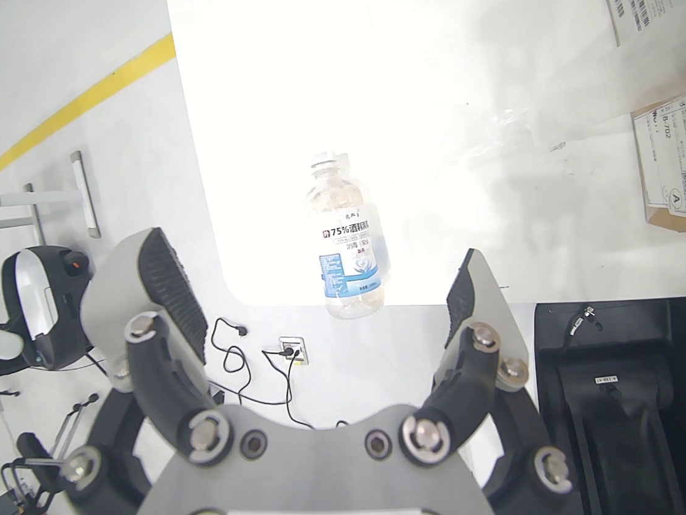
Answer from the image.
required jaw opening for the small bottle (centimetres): 5.7
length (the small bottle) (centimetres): 17.8
